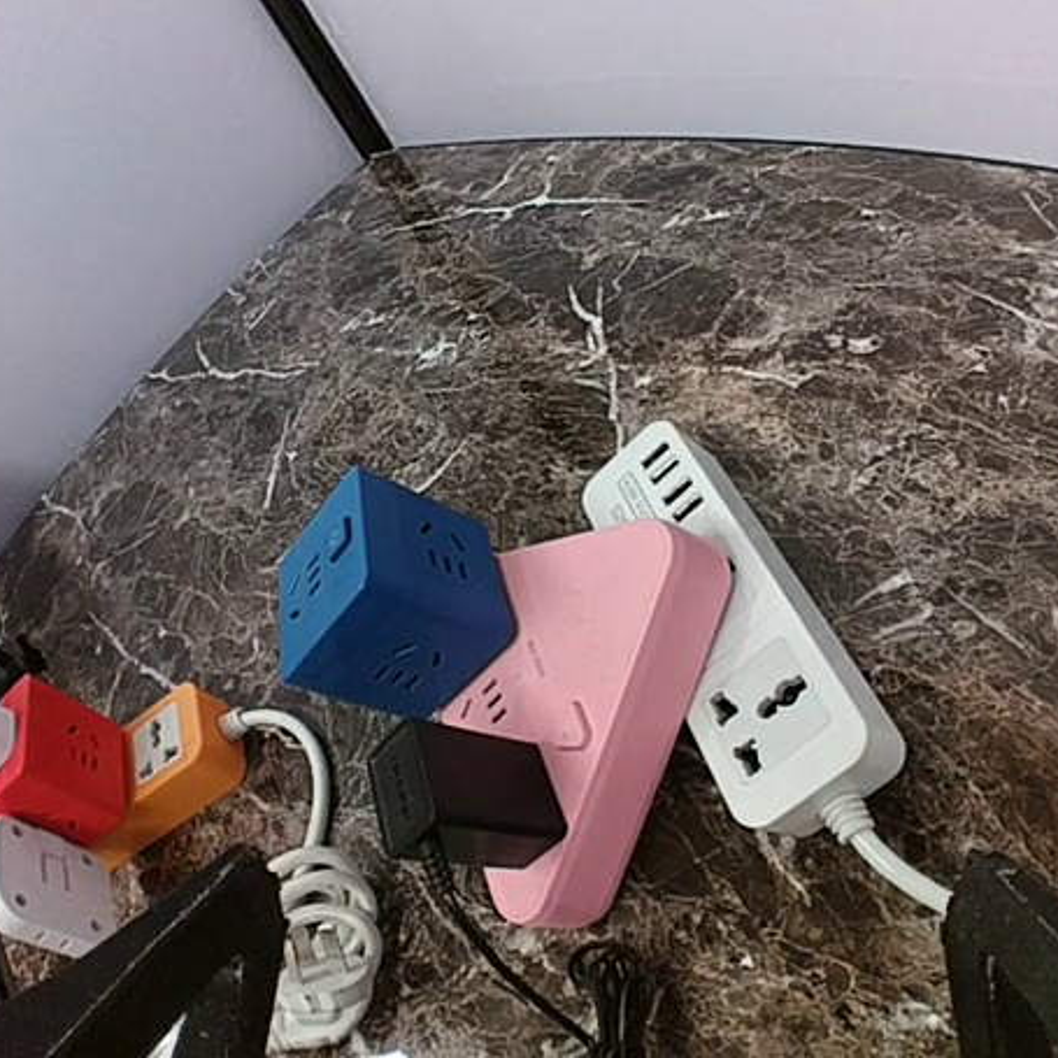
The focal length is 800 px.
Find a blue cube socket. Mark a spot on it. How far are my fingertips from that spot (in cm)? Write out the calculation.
Where the fingertips would meet: pixel (618, 906), depth ≈ 9.4 cm
Blue cube socket: pixel (396, 610), depth ≈ 23.9 cm
Forward = object depth − fingertip depth = 23.9 − 9.4 = 14.5 cm
Right of the fingertips ≈ -6.8 cm
Down from the fingertips ≈ -1.9 cm
Total distance = √(forward² + right² + down²) = √(14.5² + (-6.8)² + (-1.9)²) = 16.1 cm
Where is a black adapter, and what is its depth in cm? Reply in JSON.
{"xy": [468, 791], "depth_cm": 20.5}
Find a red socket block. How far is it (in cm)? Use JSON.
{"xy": [61, 780], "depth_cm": 27.0}
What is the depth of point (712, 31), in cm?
48.2
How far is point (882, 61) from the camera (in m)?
0.42
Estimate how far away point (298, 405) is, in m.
0.52
